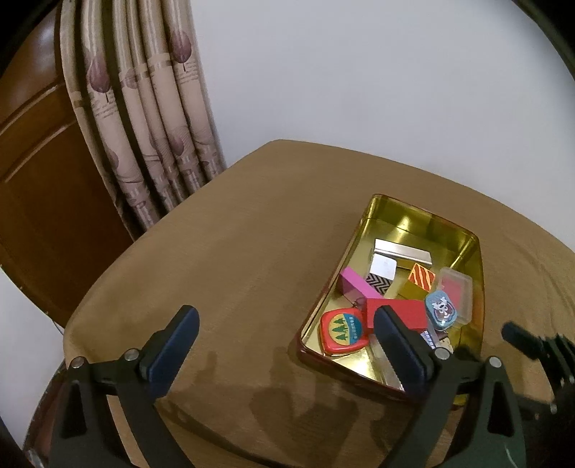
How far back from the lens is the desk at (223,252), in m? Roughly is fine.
0.30
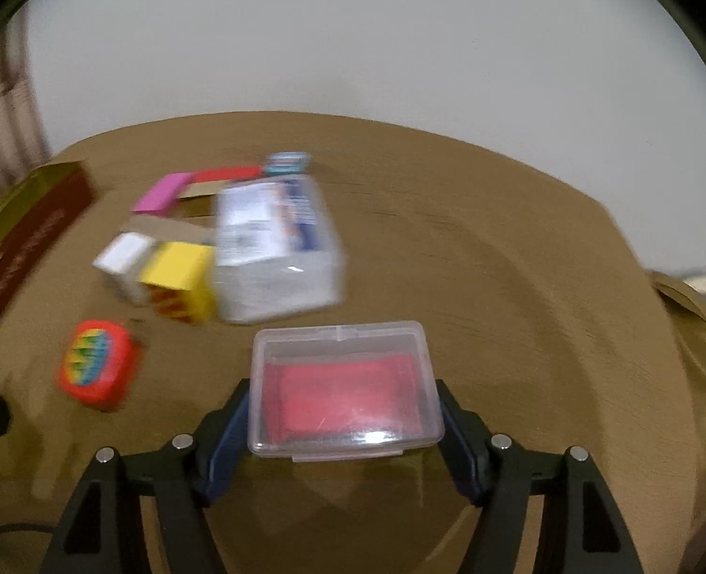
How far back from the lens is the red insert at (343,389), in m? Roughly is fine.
0.09
